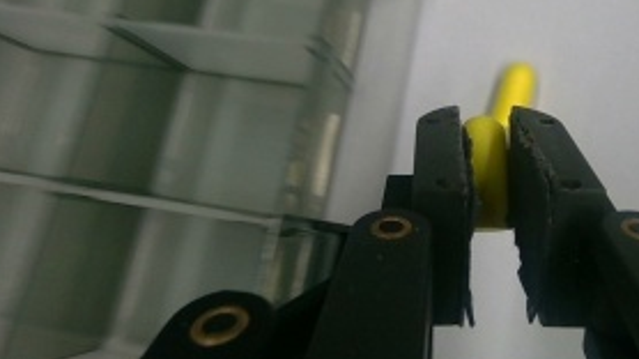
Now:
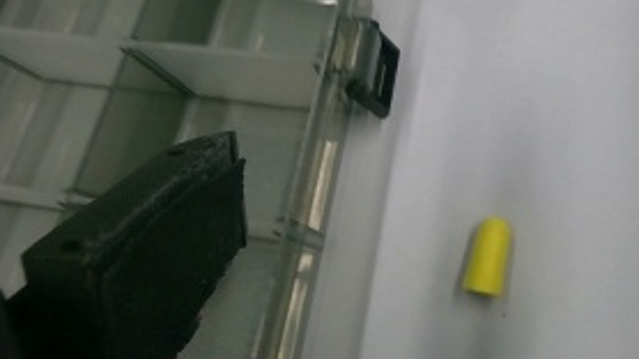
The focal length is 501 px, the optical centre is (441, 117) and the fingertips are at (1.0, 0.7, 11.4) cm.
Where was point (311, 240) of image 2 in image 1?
[342, 73]
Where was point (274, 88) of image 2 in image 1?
out of view
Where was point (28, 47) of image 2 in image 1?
out of view
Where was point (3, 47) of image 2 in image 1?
out of view
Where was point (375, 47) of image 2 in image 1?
out of view
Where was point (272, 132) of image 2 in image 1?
out of view
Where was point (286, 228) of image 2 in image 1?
[319, 47]
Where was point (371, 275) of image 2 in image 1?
[398, 118]
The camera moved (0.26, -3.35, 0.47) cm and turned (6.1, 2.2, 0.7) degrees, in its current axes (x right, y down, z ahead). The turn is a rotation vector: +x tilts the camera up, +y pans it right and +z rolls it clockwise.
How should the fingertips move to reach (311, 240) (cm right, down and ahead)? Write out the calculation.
Match in image 1: (342, 73)
Lens distortion: small
Corrected for the turn = (342, 73) rotated by (-6.1, -2.2, -0.7) degrees = (322, 128)
Shift in y = 128 - 240 = -112 px
Pixels from centre = 128 - 117 = 11 px
Depth = (focal length * move down - pixels from centre * move ahead) / shift = (501 * (-3.35) - 11 * 0.47) / (-112) = (-1678.35 - 5.17) / (-112) = -1683.52 / (-112) = 15.0 cm
Right of the camera = (x - centre x) * depth / focal length = (311 - 441) * 15.0 / 501 = -3.9 cm
Down from the camera = (y - centre y) * depth / focal length = (240 - 117) * 15.0 / 501 = 3.7 cm
From the fingertips = (right, down, depth) - fingertips = (-3.9, 3.7, 15.0) - (1.0, 0.7, 11.4) = (-4.9, 3.0, 3.6) cm
Between the fingers? no
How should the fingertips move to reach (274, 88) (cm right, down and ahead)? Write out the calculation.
Match in image 1: out of view, so can't triangulate
Estimated depth: about 17.1 cm
Right of the camera = (x - centre x) * depth / focal length = (274 - 441) * 17.1 / 501 = -5.7 cm
Down from the camera = (y - centre y) * depth / focal length = (88 - 117) * 17.1 / 501 = -1.0 cm
From the fingertips = (right, down, depth) - fingertips = (-5.7, -1.0, 17.1) - (1.0, 0.7, 11.4) = (-6.7, -1.7, 5.7) cm
Between the fingers? no
